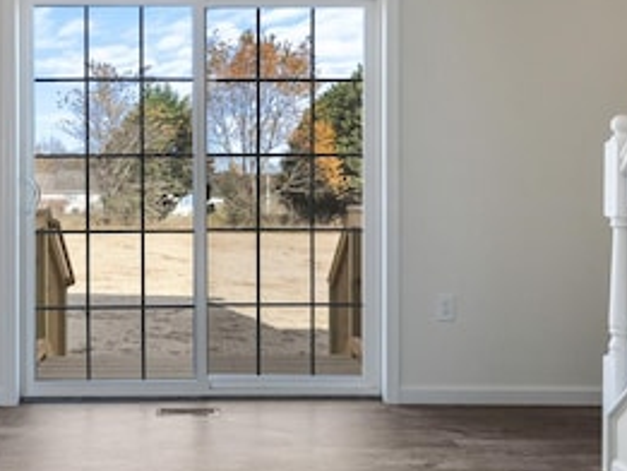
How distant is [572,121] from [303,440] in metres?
1.96

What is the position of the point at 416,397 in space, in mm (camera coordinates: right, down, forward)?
(460, 739, 4363)

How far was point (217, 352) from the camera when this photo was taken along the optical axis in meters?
4.41

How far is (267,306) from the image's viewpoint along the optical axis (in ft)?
14.5

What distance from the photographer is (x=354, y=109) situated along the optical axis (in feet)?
14.5

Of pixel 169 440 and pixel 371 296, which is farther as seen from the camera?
pixel 371 296

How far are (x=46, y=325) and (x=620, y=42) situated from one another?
118 inches

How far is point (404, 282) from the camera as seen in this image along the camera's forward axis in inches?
171

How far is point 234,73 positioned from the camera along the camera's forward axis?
4.31 meters

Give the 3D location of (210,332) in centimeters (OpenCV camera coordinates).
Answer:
(-50, 46, 439)

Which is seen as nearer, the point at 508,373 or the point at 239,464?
the point at 239,464

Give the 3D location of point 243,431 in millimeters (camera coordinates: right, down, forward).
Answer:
(-294, 795, 3781)

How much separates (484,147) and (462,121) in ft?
0.52

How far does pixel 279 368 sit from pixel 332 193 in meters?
0.88

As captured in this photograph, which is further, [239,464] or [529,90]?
[529,90]

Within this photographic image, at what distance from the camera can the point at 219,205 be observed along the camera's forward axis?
4.34 metres

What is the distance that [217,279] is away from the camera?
4.36 meters

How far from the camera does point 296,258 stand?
174 inches

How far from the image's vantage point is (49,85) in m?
4.18

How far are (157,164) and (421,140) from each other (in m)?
1.24

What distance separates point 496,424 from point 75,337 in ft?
6.35
